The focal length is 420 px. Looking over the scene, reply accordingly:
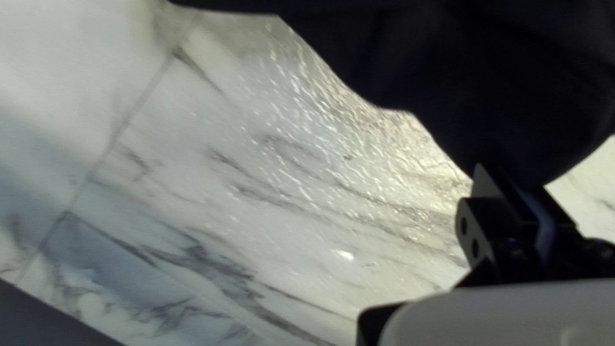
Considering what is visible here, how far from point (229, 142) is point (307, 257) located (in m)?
0.099

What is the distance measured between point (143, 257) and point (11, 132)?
12.1 cm

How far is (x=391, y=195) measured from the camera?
236 millimetres

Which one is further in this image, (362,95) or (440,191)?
(440,191)

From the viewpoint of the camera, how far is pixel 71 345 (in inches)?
16.68

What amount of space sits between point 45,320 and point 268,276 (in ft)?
0.863

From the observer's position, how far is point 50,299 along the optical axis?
1.342 feet

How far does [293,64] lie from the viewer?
200mm

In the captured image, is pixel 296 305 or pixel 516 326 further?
pixel 296 305

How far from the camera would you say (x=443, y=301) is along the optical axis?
7.3 cm

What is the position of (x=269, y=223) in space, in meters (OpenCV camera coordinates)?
(-0.025, 0.033, 0.273)

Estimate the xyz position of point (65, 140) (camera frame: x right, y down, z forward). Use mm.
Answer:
(-148, -20, 267)

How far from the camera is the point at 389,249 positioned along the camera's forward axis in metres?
0.264

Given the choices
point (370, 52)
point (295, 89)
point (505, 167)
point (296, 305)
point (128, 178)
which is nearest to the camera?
point (505, 167)

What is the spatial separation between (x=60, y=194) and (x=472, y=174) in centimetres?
27.4

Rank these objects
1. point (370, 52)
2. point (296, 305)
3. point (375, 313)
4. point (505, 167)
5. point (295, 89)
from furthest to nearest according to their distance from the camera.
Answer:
1. point (296, 305)
2. point (295, 89)
3. point (370, 52)
4. point (505, 167)
5. point (375, 313)

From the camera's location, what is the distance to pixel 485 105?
0.147m

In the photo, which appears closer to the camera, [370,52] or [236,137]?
[370,52]

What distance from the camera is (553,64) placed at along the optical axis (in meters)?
0.134

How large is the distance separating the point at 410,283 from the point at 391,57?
0.566ft

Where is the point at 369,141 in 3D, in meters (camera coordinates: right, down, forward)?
(0.032, -0.016, 0.217)

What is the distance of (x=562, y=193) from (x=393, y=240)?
0.314 feet

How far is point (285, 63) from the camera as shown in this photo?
0.656 feet
